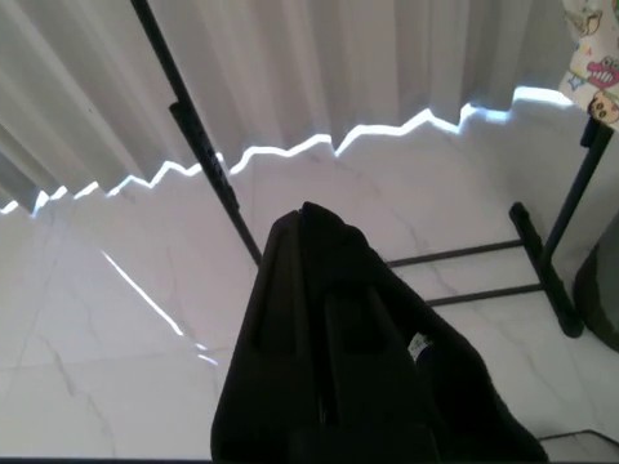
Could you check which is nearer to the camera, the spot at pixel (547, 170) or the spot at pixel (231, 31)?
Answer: The spot at pixel (231, 31)
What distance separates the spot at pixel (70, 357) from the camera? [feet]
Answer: 4 feet
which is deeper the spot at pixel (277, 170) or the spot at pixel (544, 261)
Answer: The spot at pixel (277, 170)
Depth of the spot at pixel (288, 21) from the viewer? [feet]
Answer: 4 feet
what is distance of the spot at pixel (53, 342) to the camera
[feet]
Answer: 4 feet
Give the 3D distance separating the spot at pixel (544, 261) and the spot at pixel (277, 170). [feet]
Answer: 3 feet
